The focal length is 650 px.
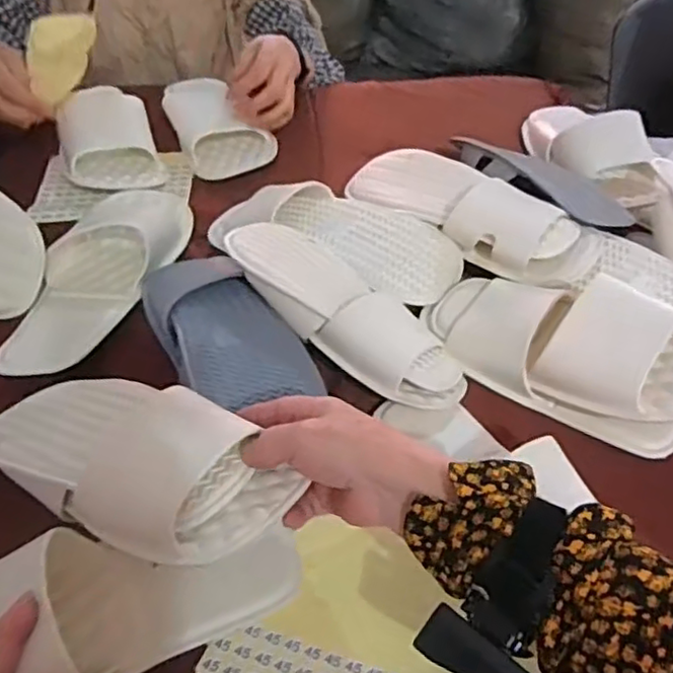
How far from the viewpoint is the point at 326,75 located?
3.391 ft

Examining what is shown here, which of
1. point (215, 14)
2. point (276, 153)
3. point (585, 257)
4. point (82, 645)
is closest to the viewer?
point (82, 645)

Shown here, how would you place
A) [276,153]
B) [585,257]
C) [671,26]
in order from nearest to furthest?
[585,257], [276,153], [671,26]

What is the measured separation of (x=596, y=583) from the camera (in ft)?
0.94

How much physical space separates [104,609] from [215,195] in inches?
20.29

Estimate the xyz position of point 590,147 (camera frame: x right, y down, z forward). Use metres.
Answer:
(0.309, -0.224, 0.788)

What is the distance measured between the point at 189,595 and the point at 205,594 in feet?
0.04

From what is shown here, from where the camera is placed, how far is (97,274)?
2.241 feet

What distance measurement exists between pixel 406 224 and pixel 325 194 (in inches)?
3.50

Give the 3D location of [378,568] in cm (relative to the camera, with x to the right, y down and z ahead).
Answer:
(3.1, 16.3, 44.1)

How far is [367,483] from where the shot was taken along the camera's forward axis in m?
0.36

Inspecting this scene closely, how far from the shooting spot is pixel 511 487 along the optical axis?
33.4 centimetres

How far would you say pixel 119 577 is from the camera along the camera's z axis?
17.38 inches

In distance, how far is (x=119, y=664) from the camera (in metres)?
0.40

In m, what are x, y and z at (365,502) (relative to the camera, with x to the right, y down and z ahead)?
(0.018, 0.096, 0.365)

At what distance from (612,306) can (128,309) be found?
43.3 cm

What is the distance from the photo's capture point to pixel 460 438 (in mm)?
516

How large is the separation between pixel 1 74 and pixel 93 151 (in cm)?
11.2

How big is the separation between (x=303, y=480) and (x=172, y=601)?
0.14 meters

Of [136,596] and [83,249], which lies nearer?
[136,596]

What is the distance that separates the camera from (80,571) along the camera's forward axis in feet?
1.46

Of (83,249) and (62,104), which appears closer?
(83,249)

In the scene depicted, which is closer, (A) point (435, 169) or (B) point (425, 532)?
(B) point (425, 532)
